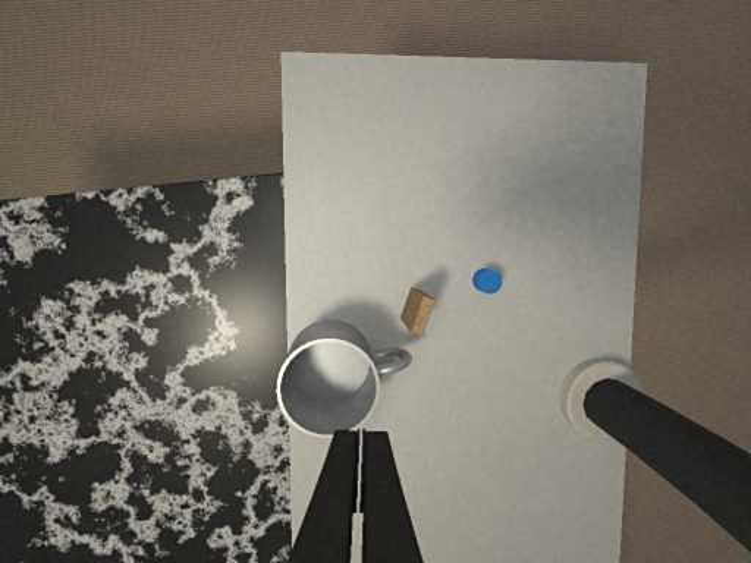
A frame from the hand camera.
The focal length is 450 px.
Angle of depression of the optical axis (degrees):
83
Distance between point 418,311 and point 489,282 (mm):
102
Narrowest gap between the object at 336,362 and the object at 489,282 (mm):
101
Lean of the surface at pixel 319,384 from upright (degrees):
90
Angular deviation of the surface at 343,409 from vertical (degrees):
0
